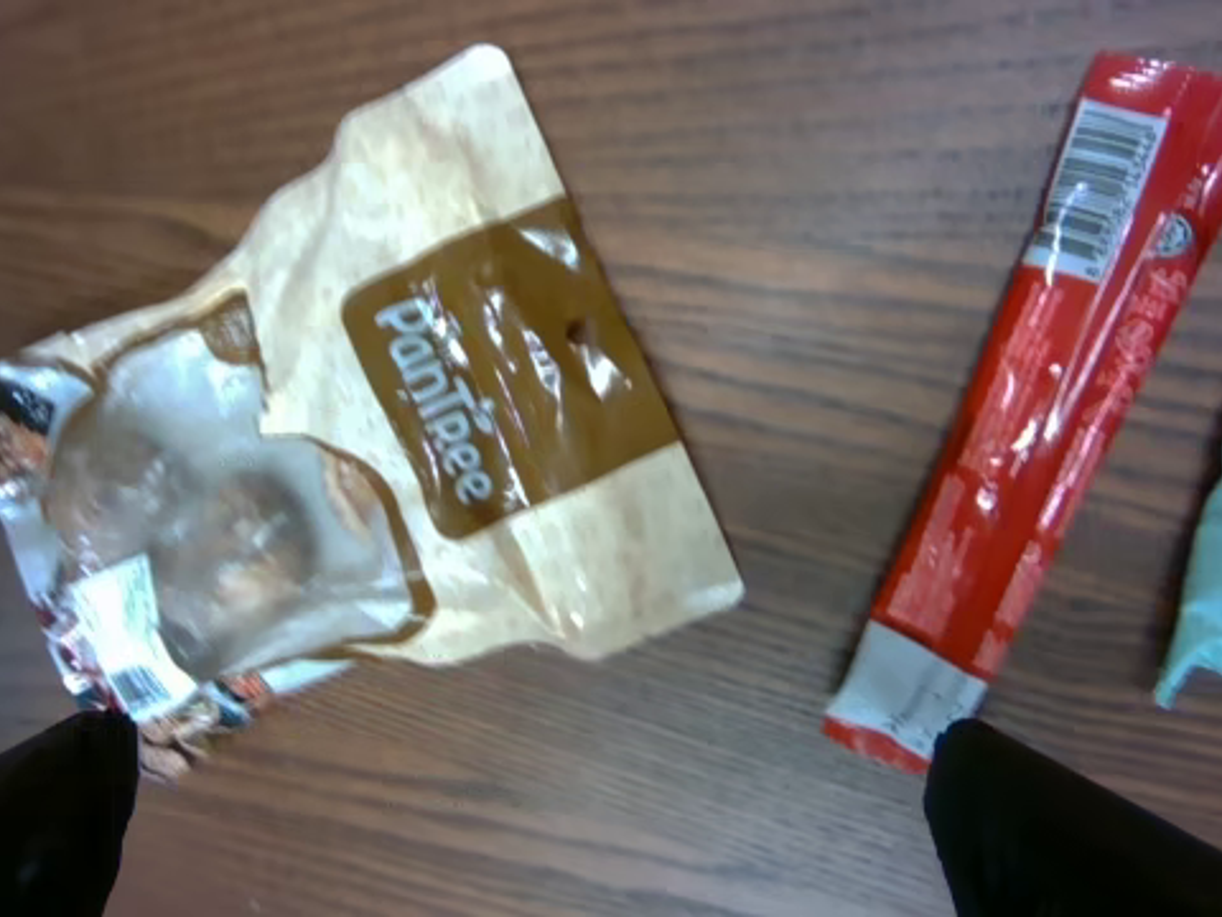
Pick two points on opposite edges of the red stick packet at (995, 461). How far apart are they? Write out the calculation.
Actual size ≈ 15.3 cm
Edge pixels: (849, 745), (1196, 72)
Size in pixels = √((1196 − 849)² + (745 − 72)²) = 757 px
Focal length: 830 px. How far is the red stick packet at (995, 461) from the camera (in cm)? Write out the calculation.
Distance = focal length × actual size / size in pixels = 830 × 15.3 / 757 = 16.8 cm
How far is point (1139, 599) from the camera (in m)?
0.17
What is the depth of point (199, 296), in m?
0.26
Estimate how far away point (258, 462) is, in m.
0.24
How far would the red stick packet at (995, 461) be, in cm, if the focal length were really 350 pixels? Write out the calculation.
Distance = focal length × actual size / size in pixels = 350 × 15.3 / 757 = 7.1 cm
